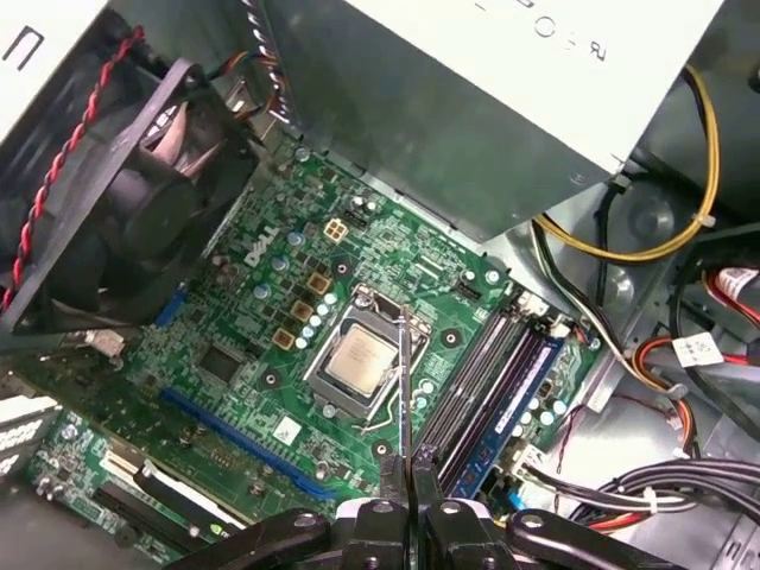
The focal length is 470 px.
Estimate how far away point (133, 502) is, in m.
0.256
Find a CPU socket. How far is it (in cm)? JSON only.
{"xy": [352, 374], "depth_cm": 26.5}
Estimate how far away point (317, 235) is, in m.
0.273
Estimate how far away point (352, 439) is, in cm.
26.9
